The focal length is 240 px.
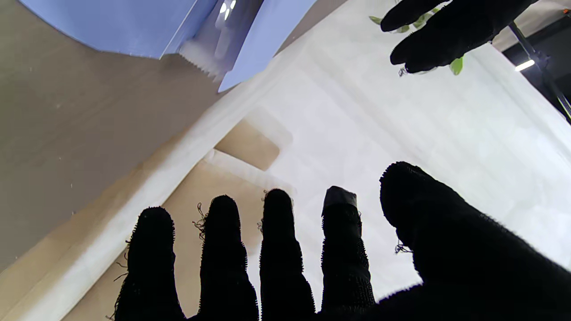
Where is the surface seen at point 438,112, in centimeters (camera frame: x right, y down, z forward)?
(46.2, -14.2, 71.3)

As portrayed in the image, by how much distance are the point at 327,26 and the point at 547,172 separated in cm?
84.1

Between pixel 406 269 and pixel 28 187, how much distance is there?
2.190ft

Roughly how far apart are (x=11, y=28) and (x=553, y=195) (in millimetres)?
1185

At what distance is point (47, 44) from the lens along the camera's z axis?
0.484 feet

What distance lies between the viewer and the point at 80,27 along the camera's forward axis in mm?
152

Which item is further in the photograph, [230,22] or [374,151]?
[374,151]

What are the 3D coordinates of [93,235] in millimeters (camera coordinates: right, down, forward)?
(-353, 142, 455)

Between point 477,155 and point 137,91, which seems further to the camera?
point 477,155

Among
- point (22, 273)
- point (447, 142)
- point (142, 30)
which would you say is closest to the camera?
point (142, 30)

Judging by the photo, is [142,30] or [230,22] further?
[230,22]

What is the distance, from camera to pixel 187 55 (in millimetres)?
258

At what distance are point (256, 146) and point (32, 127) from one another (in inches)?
14.90

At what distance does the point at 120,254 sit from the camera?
46.9cm

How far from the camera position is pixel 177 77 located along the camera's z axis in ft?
1.004

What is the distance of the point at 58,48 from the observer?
6.14 inches

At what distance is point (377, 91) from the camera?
66.6 centimetres

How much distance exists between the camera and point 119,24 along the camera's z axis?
16.9 cm

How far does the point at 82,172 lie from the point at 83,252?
24.1 centimetres

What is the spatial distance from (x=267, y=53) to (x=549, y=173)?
996 millimetres

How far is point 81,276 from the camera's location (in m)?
0.445

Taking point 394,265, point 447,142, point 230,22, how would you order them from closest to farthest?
point 230,22, point 394,265, point 447,142

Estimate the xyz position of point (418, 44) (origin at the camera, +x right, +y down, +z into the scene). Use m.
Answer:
(0.112, -0.094, 0.197)
